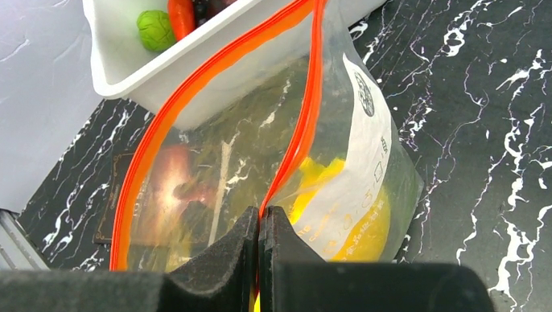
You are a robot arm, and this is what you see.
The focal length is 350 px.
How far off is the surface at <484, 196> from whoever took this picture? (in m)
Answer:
0.333 m
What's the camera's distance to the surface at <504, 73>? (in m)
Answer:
0.382 m
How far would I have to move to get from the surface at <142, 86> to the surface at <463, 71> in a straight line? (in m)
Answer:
0.376 m
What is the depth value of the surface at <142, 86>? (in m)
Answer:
0.419 m
